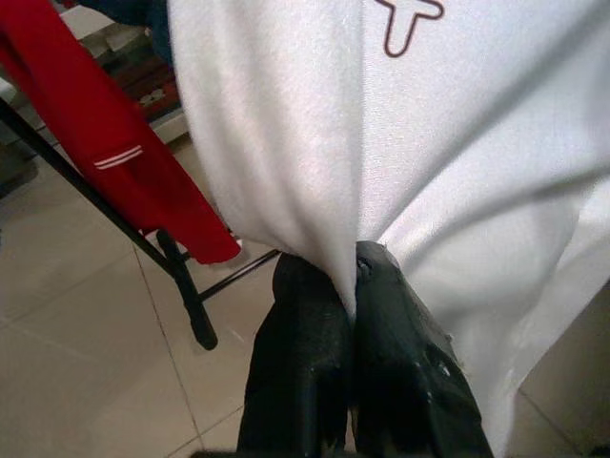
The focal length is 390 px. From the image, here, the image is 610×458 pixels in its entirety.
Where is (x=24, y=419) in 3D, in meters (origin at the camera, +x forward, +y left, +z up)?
(0.870, 0.642, -0.431)

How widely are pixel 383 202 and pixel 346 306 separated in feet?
0.113

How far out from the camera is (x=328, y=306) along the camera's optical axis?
0.063m

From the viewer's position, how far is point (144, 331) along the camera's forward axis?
2.998 feet

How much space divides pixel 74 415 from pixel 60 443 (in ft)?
0.185

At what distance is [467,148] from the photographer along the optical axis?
0.344 feet

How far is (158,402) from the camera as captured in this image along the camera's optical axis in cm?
82.8

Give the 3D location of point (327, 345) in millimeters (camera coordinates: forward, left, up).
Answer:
(59, -3, -18)

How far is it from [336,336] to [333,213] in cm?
2.0

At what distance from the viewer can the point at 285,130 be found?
64 millimetres

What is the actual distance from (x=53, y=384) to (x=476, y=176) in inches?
42.56

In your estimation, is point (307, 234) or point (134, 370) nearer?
point (307, 234)

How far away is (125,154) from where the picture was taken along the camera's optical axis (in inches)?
21.78

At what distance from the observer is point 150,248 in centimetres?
84.5

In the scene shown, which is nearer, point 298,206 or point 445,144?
point 298,206

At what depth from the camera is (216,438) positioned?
76.8 cm

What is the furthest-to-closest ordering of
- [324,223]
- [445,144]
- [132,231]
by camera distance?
[132,231] → [445,144] → [324,223]

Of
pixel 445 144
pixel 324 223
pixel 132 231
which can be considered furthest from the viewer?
pixel 132 231

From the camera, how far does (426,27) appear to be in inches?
3.57

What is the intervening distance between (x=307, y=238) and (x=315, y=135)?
1.7 centimetres

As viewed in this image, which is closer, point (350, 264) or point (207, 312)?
point (350, 264)

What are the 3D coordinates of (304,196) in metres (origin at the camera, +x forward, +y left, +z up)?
(0.064, 0.001, 0.005)

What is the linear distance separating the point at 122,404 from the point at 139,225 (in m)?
0.412
